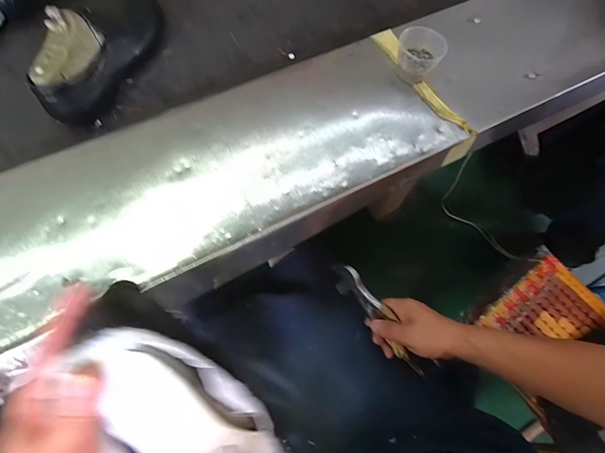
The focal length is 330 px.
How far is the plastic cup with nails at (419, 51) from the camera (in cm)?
46.7
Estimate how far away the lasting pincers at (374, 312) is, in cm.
47.5
